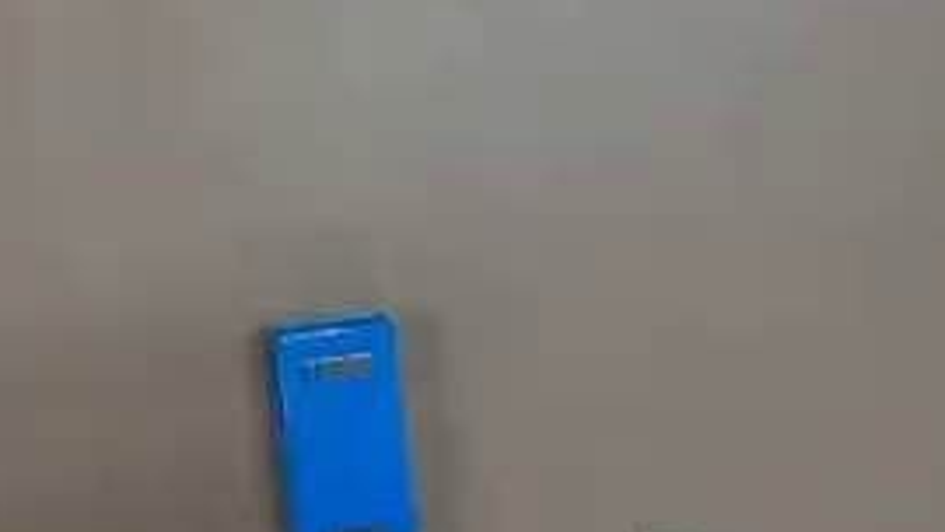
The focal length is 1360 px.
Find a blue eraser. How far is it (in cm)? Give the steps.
Position in the image: (341, 407)
Edge pixels: (281, 458), (406, 444)
Apparent size = sqrt((406 - 281)^2 + (458 - 444)^2) = 126 px
Physical size: about 5.3 cm
Distance from the camera = focal length * physical size / apparent size = 1360 * 5.3 / 126 = 57.2 cm
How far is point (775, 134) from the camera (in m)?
0.612
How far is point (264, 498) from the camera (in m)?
0.599
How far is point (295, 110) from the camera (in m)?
0.611
